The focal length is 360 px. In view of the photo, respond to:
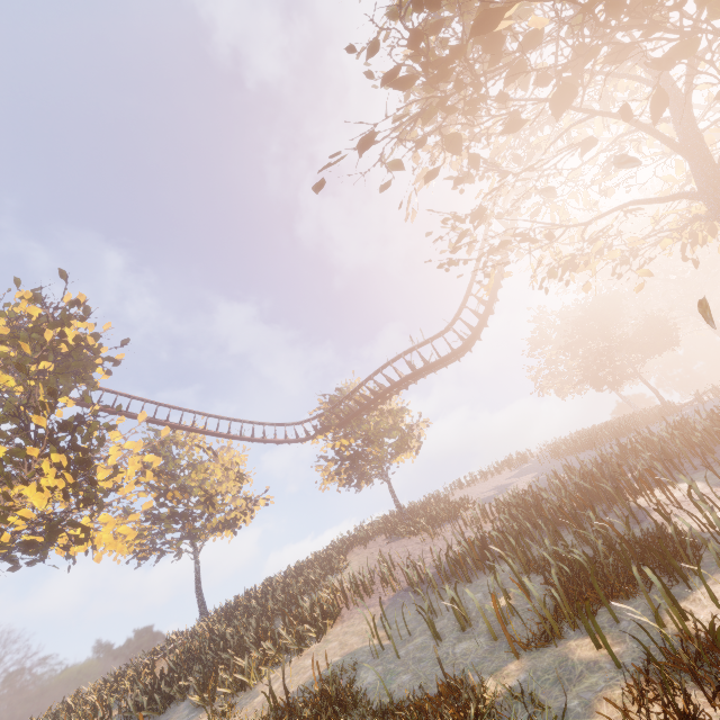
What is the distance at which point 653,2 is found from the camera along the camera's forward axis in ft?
13.7

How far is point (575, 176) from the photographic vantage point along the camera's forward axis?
37.8 feet

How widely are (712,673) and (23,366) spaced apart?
670 inches

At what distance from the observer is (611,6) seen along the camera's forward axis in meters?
5.10

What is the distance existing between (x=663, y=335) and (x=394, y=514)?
27985mm

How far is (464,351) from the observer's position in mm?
21469

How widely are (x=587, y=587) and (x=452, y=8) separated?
516 inches

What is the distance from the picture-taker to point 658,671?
14.8 feet

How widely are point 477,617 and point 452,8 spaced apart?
14550 mm

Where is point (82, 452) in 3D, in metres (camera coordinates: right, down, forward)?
(-11.58, 3.88, 15.04)

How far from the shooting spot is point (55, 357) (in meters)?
18.6

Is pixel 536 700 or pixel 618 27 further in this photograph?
pixel 536 700

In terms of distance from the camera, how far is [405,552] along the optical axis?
1772 cm

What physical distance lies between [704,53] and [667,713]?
9.82m

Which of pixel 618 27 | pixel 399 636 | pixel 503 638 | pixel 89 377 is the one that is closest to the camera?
pixel 618 27

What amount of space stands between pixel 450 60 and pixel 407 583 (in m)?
15.4

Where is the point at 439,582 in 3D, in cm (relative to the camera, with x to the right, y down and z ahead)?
(275, 771, 1250)

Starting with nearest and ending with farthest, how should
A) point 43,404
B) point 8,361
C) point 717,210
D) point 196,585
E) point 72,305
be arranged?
point 717,210
point 43,404
point 8,361
point 72,305
point 196,585

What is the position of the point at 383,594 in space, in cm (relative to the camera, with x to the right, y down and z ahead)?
(91, 922, 1416)

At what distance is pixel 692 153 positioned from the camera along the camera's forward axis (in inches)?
249

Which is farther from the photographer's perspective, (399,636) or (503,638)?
(399,636)

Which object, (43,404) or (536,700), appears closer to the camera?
(536,700)

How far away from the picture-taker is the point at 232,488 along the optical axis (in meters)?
28.0
